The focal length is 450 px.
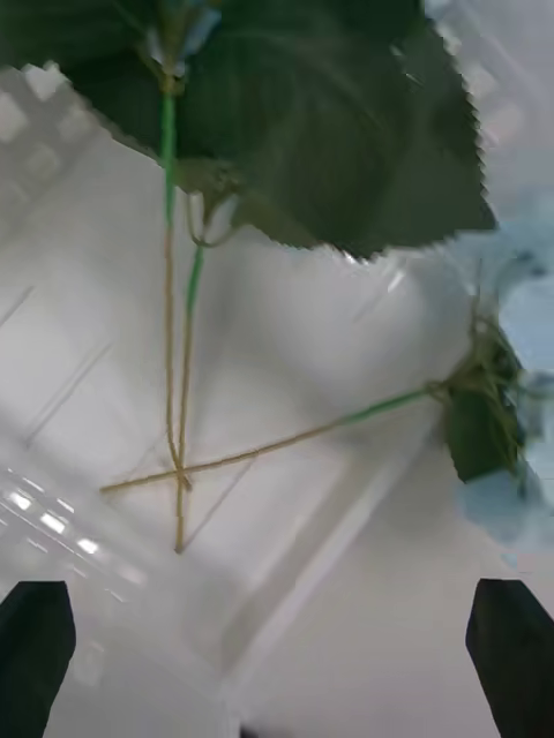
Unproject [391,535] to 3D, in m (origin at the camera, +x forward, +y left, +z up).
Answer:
(0.306, -0.080, -0.113)

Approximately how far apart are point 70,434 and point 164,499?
66 mm

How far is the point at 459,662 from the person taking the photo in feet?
1.047

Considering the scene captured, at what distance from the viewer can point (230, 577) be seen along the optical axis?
278 mm

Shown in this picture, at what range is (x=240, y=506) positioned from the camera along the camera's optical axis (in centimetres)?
27.7

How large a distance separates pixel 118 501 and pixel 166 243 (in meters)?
0.153

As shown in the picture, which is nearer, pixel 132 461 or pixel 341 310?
pixel 132 461

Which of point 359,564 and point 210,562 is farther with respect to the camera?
point 359,564

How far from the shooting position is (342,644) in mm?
302

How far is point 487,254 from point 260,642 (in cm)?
27.3

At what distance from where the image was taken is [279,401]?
28.0 cm

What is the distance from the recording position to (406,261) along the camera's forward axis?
0.293 meters

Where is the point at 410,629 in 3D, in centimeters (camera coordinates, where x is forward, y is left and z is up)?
(31.1, -9.4, -18.1)

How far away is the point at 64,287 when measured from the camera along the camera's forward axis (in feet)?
0.831

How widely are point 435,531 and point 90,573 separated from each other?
223 mm

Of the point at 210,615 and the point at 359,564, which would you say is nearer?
the point at 210,615

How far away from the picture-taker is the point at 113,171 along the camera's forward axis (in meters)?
0.255
